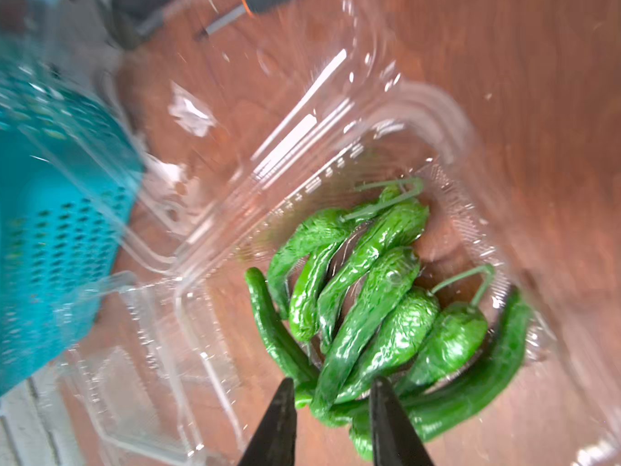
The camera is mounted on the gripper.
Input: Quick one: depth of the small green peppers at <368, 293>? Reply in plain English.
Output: Relative to the camera, the small green peppers at <368, 293> sits at a depth of 0.138 metres.
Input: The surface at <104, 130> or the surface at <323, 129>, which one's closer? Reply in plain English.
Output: The nearer to the camera, of the surface at <323, 129> and the surface at <104, 130>, is the surface at <323, 129>.
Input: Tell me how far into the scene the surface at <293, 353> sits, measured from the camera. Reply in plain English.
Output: Along the camera's viewing axis, the surface at <293, 353> is 0.177 metres out.
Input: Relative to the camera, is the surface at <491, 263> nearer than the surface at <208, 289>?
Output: yes
